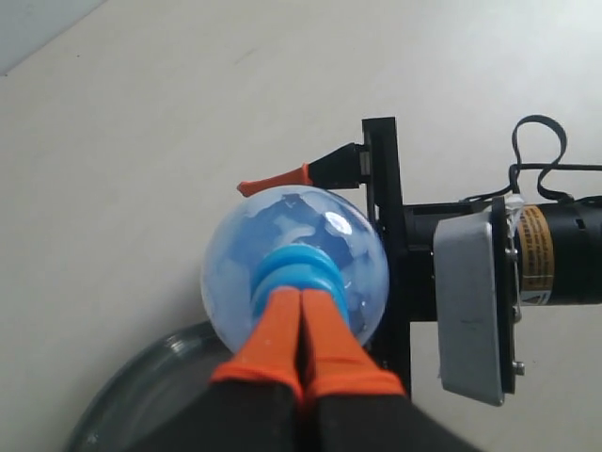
Report the depth value at the surface at column 560, row 284.
A) 797 millimetres
B) 1572 millimetres
C) 404 millimetres
D) 205 millimetres
D)
Which sits further from the lens, the surface at column 196, row 271 or the surface at column 93, row 48?
A) the surface at column 196, row 271
B) the surface at column 93, row 48
B)
Out of the surface at column 387, row 183 and the surface at column 331, row 434, which is closer in?
A) the surface at column 331, row 434
B) the surface at column 387, row 183
A)
What's the z-distance of the surface at column 393, row 275 from the camera?
A) 104 millimetres
B) 213 millimetres
B)
What is the distance between the camera and the surface at column 323, row 176?
A) 159 millimetres
B) 236 millimetres
B)
Report the point-to-point distance between the surface at column 331, row 434 and the surface at column 560, row 284.
A) 180 millimetres
B) 368 millimetres
A)
Between the surface at column 196, row 271 and the surface at column 323, row 176, what's the distance?
A) 86 millimetres
B) 123 millimetres
C) 176 millimetres
D) 251 millimetres
C)
